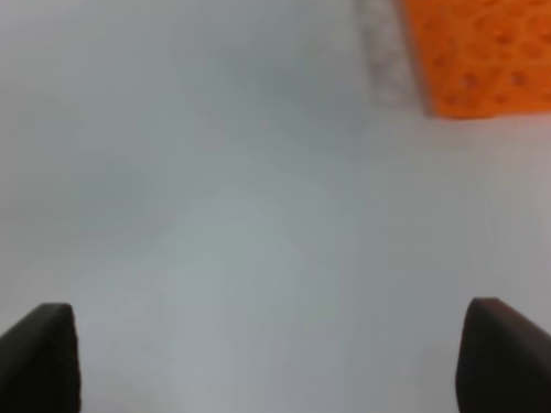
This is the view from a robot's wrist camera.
hand lateral shift for the rack at (500, 28) (mm; use signs: + is right)	155
jaw tips to the rack at (500, 28) forward along the gripper's pointing direction (mm)	327
